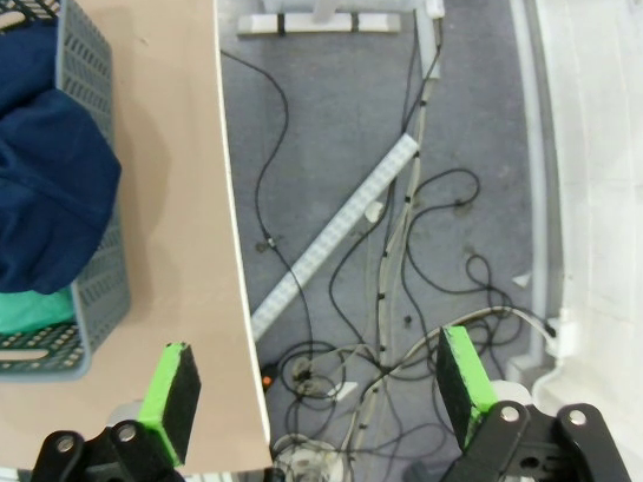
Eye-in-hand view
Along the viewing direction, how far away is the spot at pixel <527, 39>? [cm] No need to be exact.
Maybe 130 centimetres.
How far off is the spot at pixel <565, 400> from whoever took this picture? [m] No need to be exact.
I'd estimate 1.19 metres.
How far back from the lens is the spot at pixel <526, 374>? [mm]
Depth: 1379 millimetres.
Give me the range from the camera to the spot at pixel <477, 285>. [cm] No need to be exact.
The depth is 138 centimetres.
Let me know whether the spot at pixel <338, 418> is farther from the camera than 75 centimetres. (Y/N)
Y
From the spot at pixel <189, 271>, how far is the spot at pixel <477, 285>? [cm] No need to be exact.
About 119 centimetres apart.
